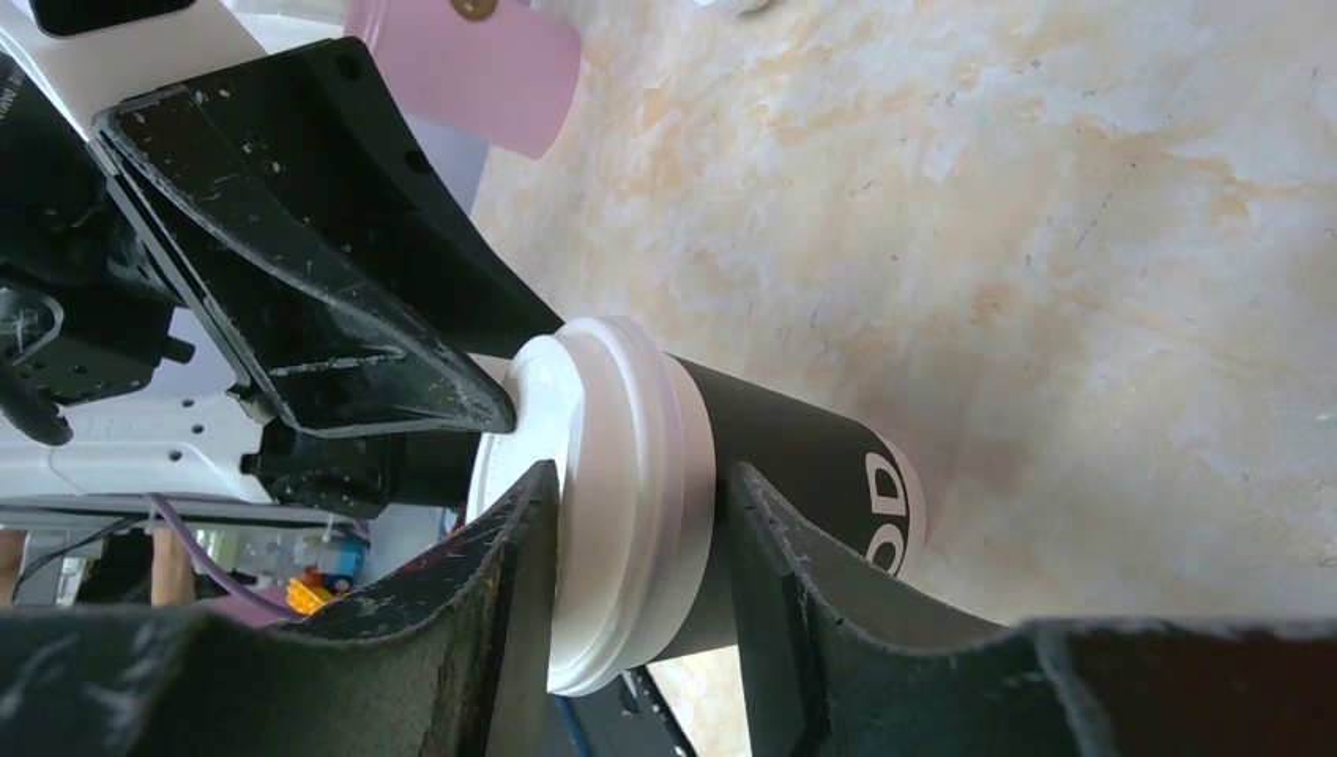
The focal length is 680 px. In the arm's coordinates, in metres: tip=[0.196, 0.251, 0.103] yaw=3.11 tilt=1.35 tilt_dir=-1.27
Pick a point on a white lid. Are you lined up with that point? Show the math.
White lid: pixel (610, 409)
Spot straight below the gripper: (651, 477)
Offset right in the picture ≈ -0.002 m
Offset up in the picture ≈ 0.015 m
Picture right, in the arm's axes = (cos(yaw), sin(yaw)) = (cos(3.11), sin(3.11)) = (-1.000, 0.032)
Picture up, in the arm's axes = (-sin(yaw), cos(yaw)) = (-0.032, -1.000)
Move = offset right × picture right + offset up × picture up = -0.002 × (-1.000, 0.032) + 0.015 × (-0.032, -1.000) = (0.002, -0.015) m
Goal = tip + move = (0.196, 0.251) + (0.002, -0.015) = (0.198, 0.236) m
Distance to move = √(0.002² + (-0.015)²) = 0.015 m
Lined up (within 0.02 m)? 0.015 < 0.02, so yes
